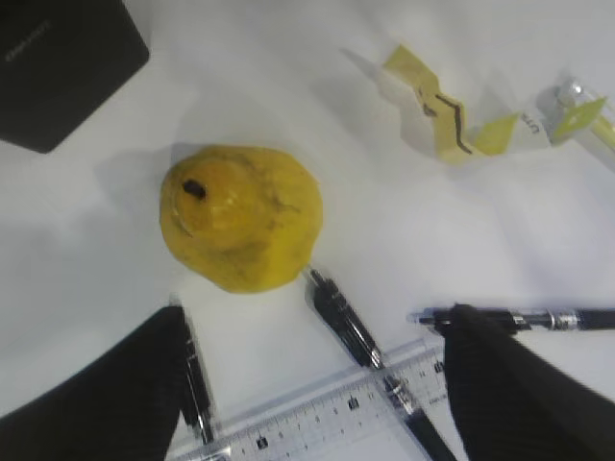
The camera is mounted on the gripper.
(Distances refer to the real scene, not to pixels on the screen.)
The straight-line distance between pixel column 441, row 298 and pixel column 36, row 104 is 21.7 centimetres.
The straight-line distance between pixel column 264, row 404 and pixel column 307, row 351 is 3.5 centimetres.
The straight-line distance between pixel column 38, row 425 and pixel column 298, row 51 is 22.4 centimetres.
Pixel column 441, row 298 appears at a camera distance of 26.5 centimetres.
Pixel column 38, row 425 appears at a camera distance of 6.8 centimetres.
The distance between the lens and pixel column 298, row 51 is 25.5 centimetres.
